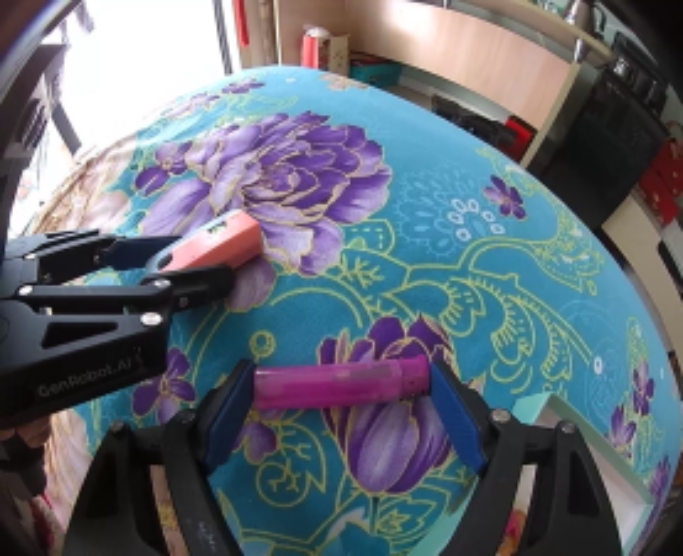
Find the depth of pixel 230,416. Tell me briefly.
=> Its depth is about 0.07 metres.
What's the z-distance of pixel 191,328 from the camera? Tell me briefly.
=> Approximately 0.13 metres.
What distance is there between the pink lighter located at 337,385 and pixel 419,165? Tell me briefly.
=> Estimated: 0.18 metres.
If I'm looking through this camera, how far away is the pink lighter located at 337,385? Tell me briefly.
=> Roughly 0.11 metres.
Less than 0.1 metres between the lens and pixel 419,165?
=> No.
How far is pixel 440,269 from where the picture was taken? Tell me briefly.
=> Somewhere near 0.15 metres.
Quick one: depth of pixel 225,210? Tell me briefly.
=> About 0.17 metres from the camera.
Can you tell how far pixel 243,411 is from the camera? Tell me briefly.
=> It's 0.09 metres away.
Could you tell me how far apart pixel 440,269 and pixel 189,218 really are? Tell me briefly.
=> Best guess: 0.18 metres.
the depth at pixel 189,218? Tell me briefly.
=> 0.17 metres from the camera.
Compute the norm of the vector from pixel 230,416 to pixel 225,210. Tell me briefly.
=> The distance is about 0.15 metres.
